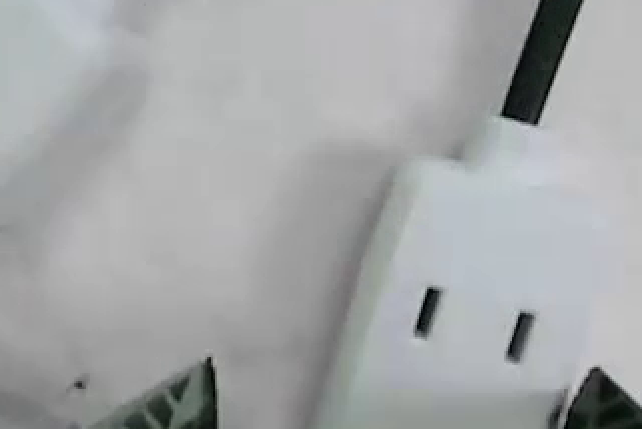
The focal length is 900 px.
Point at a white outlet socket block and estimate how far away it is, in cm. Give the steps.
Position in the image: (453, 350)
Opposite edges: (353, 293), (579, 363)
Apparent size = √((579 - 353)² + (363 - 293)²) = 237 px
Physical size ≈ 3.1 cm
Distance from the camera = focal length · physical size / apparent size = 900 · 3.1 / 237 = 11.8 cm
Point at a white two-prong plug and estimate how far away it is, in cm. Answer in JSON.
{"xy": [2, 332], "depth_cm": 11.8}
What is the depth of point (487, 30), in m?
0.13
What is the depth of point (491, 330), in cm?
11.9
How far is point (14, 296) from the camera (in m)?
0.12
